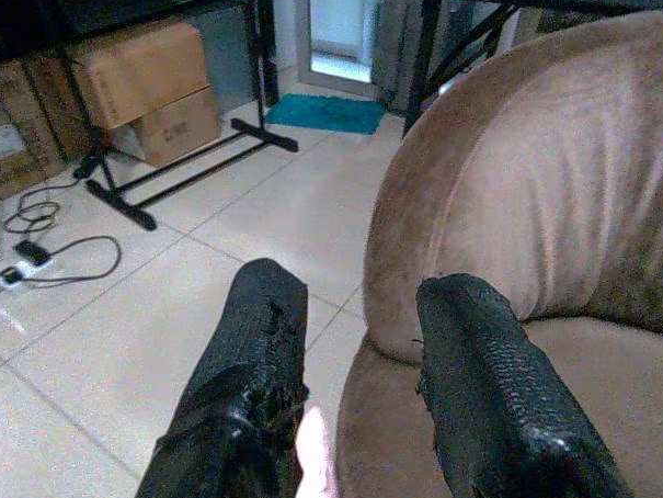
From where this photo was taken, how far away is pixel (637, 273)?
Answer: 55.5cm
How far off is pixel (635, 253) from whoever took this picture?
Answer: 54.6cm
depth from camera for pixel (488, 373)
Answer: 6.5cm
Out of pixel (96, 433) and pixel (117, 117), which one is the farther away?
Answer: pixel (117, 117)
Pick the nearer of pixel (532, 65) and pixel (122, 430).
Answer: pixel (532, 65)
Pixel (637, 273) from pixel (532, 65), distance?
Answer: 29.2cm
